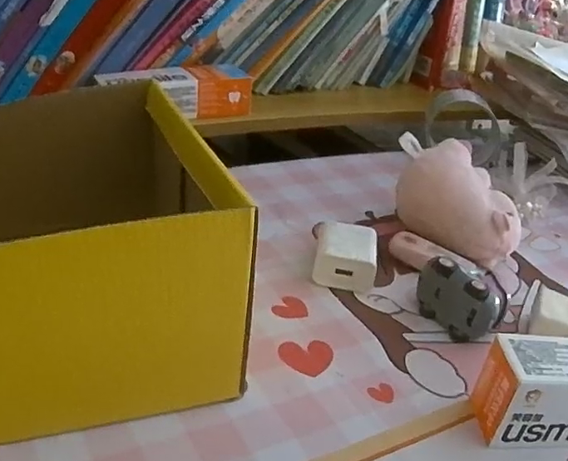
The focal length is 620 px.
Operator: what depth is point (338, 33) at
Reply in plain English.
Robot: About 70 cm.
Operator: Give me the range from the camera to point (255, 169). Reply in plain English.
Robot: That's 60 cm.
Operator: Estimate depth: point (491, 406). Reply in plain English.
Robot: Roughly 33 cm from the viewpoint.
Operator: Which has more distance from the camera: point (382, 36) or point (107, 276)? Reply in plain English.
Robot: That would be point (382, 36).
Operator: Say the depth of point (79, 438). Reply in plain English.
Robot: About 30 cm from the camera.
Operator: Give me the range from the camera to point (526, 47). Reply in plain English.
Robot: 72 cm from the camera.
Operator: What distance is there between point (338, 33) and point (491, 406)? Reply in plain English.
Robot: The distance is about 49 cm.
